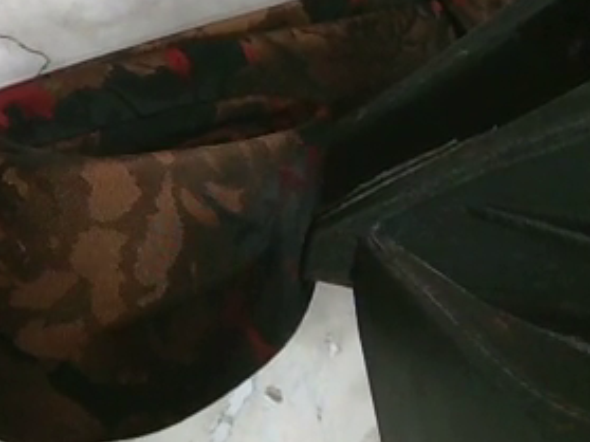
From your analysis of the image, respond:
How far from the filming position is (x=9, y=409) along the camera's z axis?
0.141 meters

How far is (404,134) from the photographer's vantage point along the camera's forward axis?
0.667 ft

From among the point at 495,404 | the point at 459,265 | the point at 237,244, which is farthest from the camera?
the point at 459,265

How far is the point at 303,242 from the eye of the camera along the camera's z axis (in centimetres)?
17.3

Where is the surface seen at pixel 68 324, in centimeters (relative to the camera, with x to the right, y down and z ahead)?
(-3.8, 1.7, 13.7)

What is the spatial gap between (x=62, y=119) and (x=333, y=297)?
0.118m

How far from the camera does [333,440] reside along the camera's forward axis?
26.2 cm

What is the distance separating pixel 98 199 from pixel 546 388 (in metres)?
0.075

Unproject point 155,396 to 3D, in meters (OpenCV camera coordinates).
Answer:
(-0.025, 0.031, 0.150)

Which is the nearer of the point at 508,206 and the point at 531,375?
the point at 531,375

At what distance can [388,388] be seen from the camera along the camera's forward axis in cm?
13.1

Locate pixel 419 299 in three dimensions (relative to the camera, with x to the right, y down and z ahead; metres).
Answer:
(0.016, 0.010, 0.115)

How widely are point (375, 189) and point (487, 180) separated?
0.85 inches

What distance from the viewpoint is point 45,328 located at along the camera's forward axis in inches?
5.34

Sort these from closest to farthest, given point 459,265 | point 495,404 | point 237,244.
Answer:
point 495,404
point 237,244
point 459,265

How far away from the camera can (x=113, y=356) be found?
5.59 inches

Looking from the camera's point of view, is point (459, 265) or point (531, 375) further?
point (459, 265)

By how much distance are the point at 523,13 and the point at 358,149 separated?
0.160 ft

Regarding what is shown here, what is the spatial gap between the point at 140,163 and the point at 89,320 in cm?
2.8

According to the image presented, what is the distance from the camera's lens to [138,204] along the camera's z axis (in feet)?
0.447

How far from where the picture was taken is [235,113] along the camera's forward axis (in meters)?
0.191

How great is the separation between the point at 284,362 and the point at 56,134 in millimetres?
107
